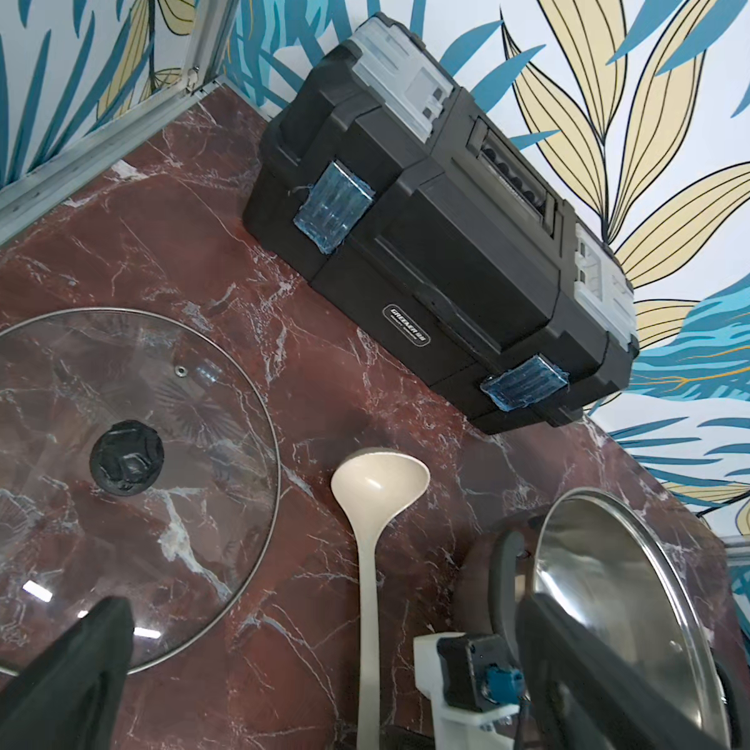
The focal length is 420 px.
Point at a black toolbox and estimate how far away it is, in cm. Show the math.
Pixel: (402, 204)
Edges: (296, 97), (590, 402)
Apparent span = sqrt((590 - 296)**2 + (402 - 97)**2) = 424 px
Physical span ~ 38.4 cm
Distance from the camera = focal length * physical span / apparent span = 420 * 38.4 / 424 = 38.0 cm
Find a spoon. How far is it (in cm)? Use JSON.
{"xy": [381, 477], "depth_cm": 37.4}
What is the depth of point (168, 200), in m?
0.415
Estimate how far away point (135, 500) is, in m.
0.304
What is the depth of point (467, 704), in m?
0.222
